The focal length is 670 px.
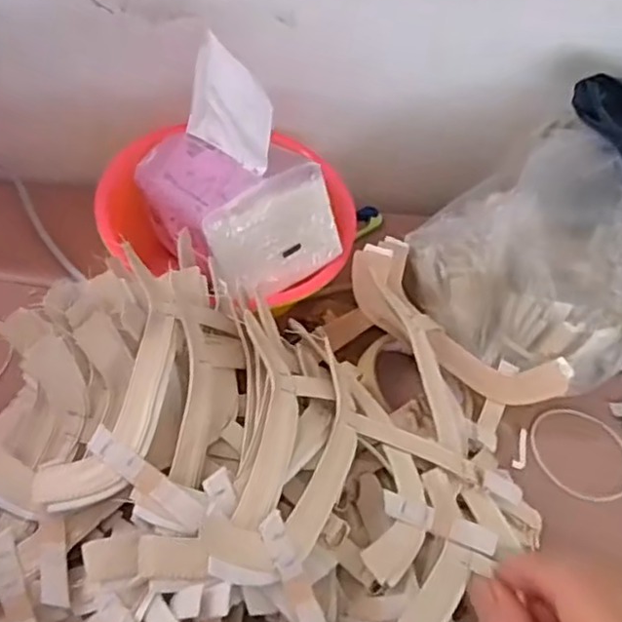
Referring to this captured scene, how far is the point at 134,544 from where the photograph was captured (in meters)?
0.310

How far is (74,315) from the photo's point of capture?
1.110ft

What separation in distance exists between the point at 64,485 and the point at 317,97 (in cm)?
37.4

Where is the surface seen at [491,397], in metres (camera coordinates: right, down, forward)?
(0.127, 0.064, 0.526)

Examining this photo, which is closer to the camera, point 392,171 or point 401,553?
point 401,553

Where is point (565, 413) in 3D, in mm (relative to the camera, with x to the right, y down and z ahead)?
(190, 80, 566)

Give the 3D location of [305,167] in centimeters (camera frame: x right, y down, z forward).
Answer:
(-0.7, -9.4, 44.7)

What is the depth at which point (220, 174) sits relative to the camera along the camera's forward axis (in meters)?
0.444

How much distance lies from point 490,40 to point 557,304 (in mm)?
198

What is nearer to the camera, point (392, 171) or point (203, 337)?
point (203, 337)

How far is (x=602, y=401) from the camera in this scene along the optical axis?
0.581 meters

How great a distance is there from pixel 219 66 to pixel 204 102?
0.183 ft

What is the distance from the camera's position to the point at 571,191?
0.511 metres

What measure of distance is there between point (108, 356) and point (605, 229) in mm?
366

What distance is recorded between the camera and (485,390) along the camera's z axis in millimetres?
525

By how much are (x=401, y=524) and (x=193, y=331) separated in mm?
157

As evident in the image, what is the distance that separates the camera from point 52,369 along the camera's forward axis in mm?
334

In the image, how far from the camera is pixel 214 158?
45.7 centimetres

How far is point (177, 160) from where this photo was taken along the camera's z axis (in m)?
0.486

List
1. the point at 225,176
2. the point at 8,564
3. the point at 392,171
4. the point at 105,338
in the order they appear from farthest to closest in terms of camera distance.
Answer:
the point at 392,171 > the point at 225,176 > the point at 105,338 > the point at 8,564

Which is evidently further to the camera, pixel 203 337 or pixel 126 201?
pixel 126 201

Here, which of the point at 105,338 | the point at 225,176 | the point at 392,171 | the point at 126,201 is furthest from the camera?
the point at 392,171

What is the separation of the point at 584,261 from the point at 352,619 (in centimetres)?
30.7
